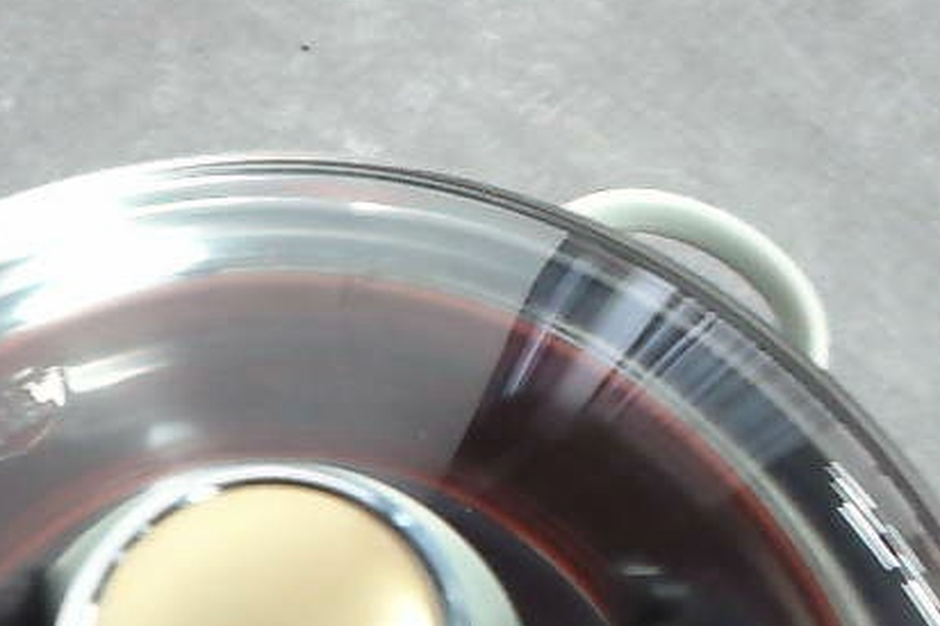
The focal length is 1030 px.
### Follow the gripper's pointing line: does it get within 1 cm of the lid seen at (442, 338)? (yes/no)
no

